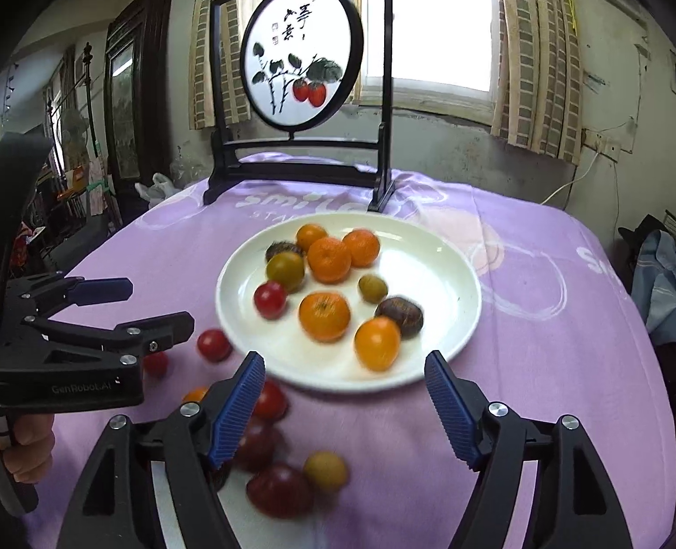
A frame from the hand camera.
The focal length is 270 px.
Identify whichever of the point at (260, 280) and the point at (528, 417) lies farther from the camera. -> The point at (260, 280).
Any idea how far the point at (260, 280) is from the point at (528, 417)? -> 28.9cm.
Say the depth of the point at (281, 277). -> 25.6cm.
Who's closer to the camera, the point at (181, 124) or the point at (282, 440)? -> The point at (282, 440).
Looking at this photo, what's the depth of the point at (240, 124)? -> 110.6cm.
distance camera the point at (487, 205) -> 42.7cm.
